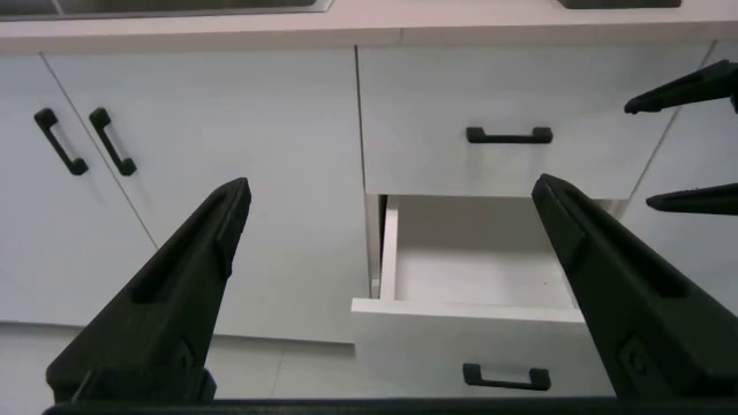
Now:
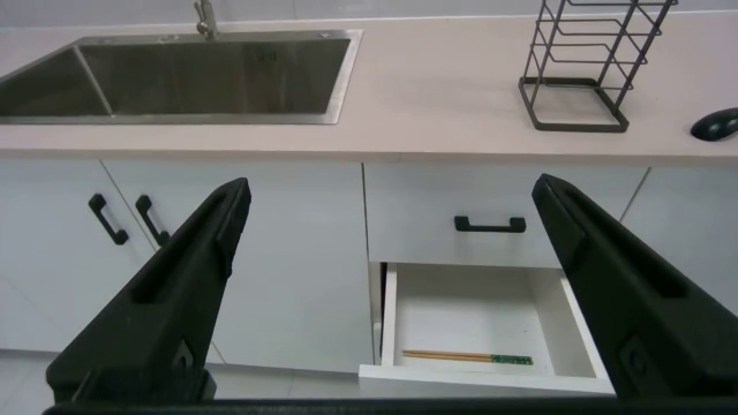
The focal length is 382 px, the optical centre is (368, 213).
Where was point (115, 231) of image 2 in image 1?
[71, 159]
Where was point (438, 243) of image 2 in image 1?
[448, 164]
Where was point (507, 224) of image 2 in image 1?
[530, 134]
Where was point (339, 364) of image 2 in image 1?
[334, 332]
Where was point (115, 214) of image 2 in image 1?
[70, 138]
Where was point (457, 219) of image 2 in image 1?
[469, 131]
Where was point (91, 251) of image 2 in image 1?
[47, 188]
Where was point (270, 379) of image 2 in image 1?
[258, 354]
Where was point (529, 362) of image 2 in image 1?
hidden
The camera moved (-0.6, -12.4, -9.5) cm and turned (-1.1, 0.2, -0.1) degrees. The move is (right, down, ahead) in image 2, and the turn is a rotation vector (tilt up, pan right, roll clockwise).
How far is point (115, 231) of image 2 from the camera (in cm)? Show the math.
Same point in image 1: (71, 159)
Lens distortion: small
Corrected for the turn = (71, 159) rotated by (1.1, -0.2, 0.1) degrees = (68, 151)
Shift in y = 151 - 231 = -80 px
Pixels from centre = 151 - 213 = -62 px
Depth = (focal length * move down - pixels from centre * move ahead) / shift = (382 * (-12.4) - (-62) * (-9.5)) / (-80) = (-4736.8 - 589) / (-80) = -5325.8 / (-80) = 66.6 cm
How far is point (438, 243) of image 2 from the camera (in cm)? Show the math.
Same point in image 1: (448, 164)
Lens distortion: small
Corrected for the turn = (448, 164) rotated by (1.1, -0.2, 0.1) degrees = (447, 157)
Shift in y = 157 - 243 = -86 px
Pixels from centre = 157 - 213 = -56 px
Depth = (focal length * move down - pixels from centre * move ahead) / shift = (382 * (-12.4) - (-56) * (-9.5)) / (-86) = (-4736.8 - 532) / (-86) = -5268.8 / (-86) = 61.3 cm
